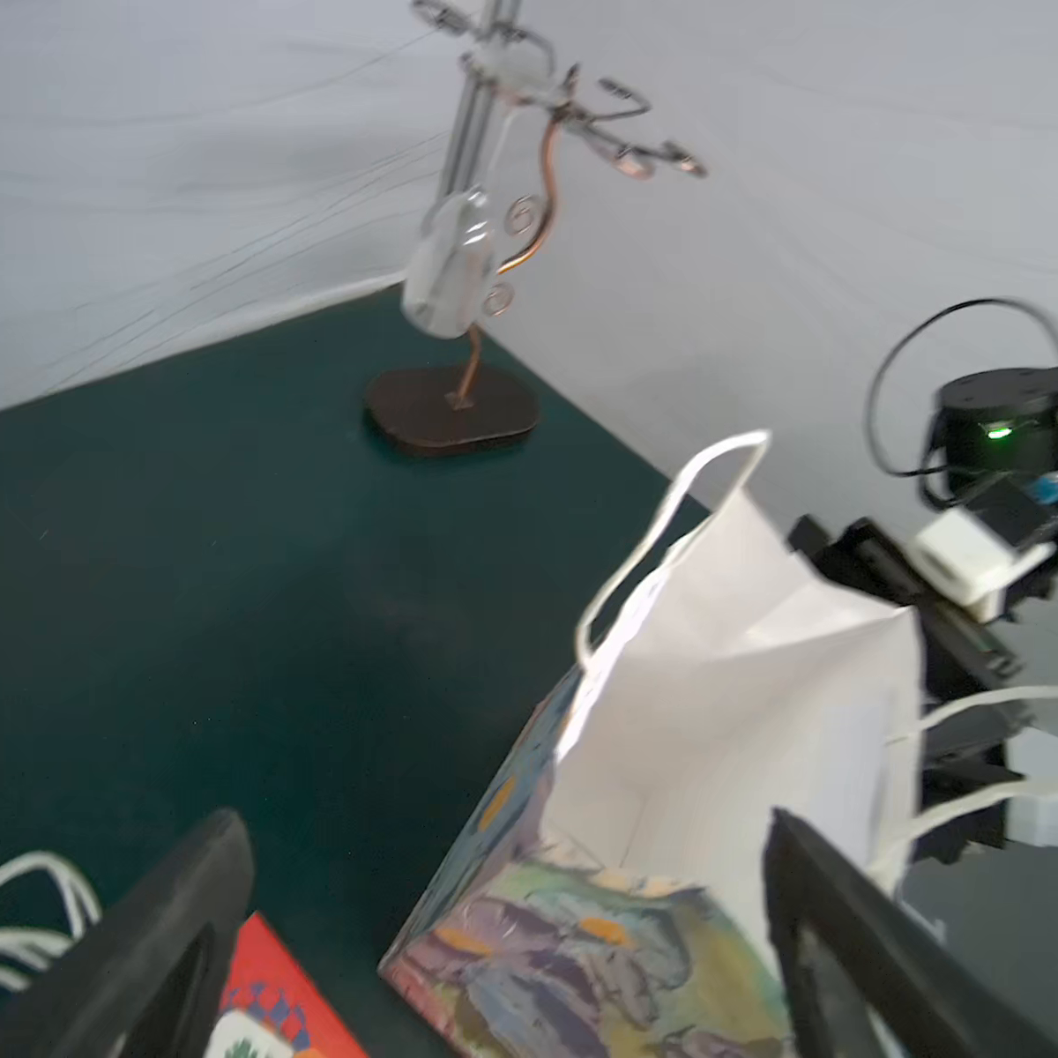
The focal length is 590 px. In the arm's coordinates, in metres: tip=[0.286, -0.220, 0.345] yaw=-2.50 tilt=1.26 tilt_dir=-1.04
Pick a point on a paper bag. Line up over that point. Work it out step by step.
Paper bag: at (579, 938)
Spot straight below the gripper: (307, 1048)
Error right in the picture ≈ 0.072 m
Error up in the picture ≈ 0.015 m
Picture right, in the arm's axes = (cos(yaw), sin(yaw)) = (cos(-2.50), sin(-2.50)) = (-0.801, -0.598)
Picture up, in the arm's axes = (-sin(yaw), cos(yaw)) = (0.598, -0.801)
Move = error right * picture right + error up * picture up = 0.072 * (-0.801, -0.598) + 0.015 * (0.598, -0.801) = (-0.049, -0.055) m
Target = tip + move = (0.286, -0.220) + (-0.049, -0.055) = (0.237, -0.275) m
Distance to move = sqrt((-0.049)^2 + (-0.055)^2) = 0.074 m
Lined up before the move (within 0.02 m)? 0.074 >= 0.02, so no
